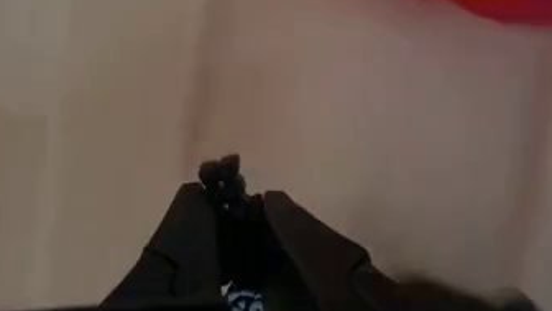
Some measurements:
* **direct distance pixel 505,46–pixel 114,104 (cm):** 14
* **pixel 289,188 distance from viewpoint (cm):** 19
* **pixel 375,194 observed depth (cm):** 20
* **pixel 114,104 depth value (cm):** 17
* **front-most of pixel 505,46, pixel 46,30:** pixel 46,30
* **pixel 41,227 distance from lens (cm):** 17
